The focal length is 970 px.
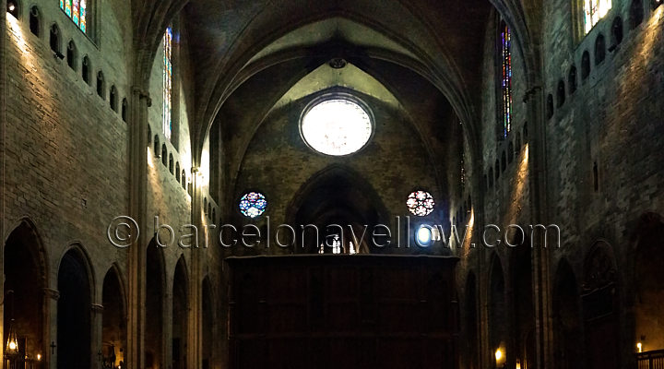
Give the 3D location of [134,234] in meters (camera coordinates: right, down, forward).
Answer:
(-5.80, 1.47, 28.41)

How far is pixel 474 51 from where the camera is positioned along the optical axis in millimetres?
37188

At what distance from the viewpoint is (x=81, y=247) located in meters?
24.5

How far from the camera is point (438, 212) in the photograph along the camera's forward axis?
156ft

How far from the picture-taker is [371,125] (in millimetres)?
48812

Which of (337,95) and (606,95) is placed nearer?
(606,95)

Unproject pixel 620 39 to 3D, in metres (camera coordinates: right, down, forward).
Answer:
(6.59, -3.32, 22.14)

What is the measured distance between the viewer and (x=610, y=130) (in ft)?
74.3

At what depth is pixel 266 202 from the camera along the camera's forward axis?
157 feet

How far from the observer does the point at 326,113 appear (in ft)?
161

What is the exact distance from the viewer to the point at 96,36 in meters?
25.9

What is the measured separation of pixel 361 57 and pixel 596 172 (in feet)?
70.6

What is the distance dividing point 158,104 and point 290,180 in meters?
16.8

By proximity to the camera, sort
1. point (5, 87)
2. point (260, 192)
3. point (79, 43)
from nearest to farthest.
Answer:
1. point (5, 87)
2. point (79, 43)
3. point (260, 192)

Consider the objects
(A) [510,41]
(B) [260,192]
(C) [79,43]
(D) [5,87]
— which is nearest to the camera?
(D) [5,87]

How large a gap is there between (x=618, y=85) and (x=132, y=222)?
14.3 m

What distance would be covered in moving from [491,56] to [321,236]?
2433cm

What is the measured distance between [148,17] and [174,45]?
19.0 feet

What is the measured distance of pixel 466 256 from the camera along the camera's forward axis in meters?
40.8

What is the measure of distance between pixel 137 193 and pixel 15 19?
9133 millimetres

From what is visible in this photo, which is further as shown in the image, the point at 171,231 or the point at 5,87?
the point at 171,231

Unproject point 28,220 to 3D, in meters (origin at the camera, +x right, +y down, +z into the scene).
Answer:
(-6.60, 0.77, 21.05)

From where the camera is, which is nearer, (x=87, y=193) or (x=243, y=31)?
(x=87, y=193)
